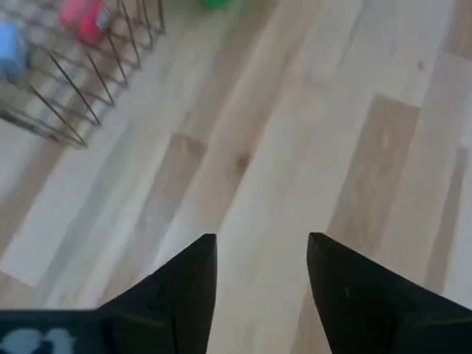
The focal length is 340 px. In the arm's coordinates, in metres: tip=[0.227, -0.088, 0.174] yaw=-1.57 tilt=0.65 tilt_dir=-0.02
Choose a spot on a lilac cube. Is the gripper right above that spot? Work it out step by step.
Lilac cube: at (0, 51)
Spot straight below the gripper: (243, 278)
Error right in the image ≈ -0.244 m
Error up in the image ≈ 0.218 m
Image right, in the arm's axes = (cos(yaw), sin(yaw)) = (cos(-1.57), sin(-1.57)) = (0.001, -1.000)
Image up, in the arm's axes = (-sin(yaw), cos(yaw)) = (1.000, 0.001)
Move = error right × image right + error up × image up = -0.244 × (0.001, -1.000) + 0.218 × (1.000, 0.001) = (0.218, 0.244) m
Goal = tip + move = (0.227, -0.088) + (0.218, 0.244) = (0.445, 0.156) m
Length of the move = √(0.218² + 0.244²) = 0.327 m
Lined up (within 0.02 m)? 0.327 ≥ 0.02, so no
